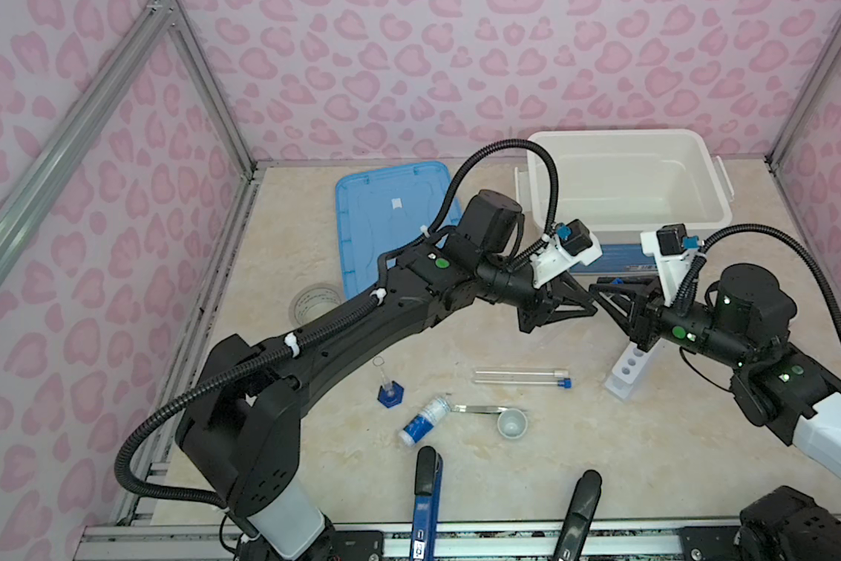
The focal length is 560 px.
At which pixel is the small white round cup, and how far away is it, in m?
(512, 423), 0.856 m
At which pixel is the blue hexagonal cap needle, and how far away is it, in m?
(389, 394), 0.892 m
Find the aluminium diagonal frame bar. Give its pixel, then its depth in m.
(155, 22), 0.891 m
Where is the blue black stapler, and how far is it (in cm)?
(427, 486), 76.6 cm
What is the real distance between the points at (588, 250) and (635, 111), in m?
0.598
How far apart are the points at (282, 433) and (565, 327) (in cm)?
61.3
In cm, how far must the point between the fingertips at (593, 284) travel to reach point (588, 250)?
9.0
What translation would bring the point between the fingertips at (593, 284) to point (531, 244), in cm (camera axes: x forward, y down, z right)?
-8.4, -5.9, -9.0
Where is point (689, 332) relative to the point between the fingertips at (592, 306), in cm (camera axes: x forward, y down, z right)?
-9.9, 1.3, 9.3
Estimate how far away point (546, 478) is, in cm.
82.1
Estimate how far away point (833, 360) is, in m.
0.921
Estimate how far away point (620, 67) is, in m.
1.094
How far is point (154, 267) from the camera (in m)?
0.949
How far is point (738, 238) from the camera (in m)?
0.639
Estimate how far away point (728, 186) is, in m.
0.954
